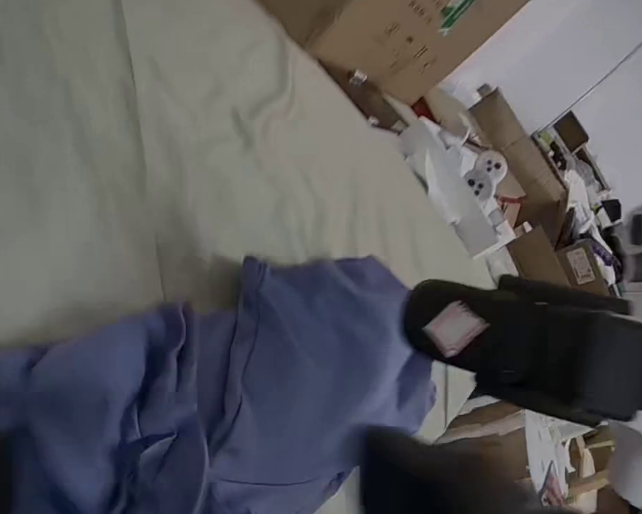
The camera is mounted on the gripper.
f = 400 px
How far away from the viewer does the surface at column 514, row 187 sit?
1.399 m

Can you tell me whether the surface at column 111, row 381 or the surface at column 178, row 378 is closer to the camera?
the surface at column 111, row 381

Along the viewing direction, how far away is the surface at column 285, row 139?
0.423 m

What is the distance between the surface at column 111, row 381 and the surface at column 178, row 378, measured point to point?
0.034 m

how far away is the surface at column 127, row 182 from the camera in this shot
0.236 m

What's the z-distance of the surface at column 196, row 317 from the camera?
0.212 m

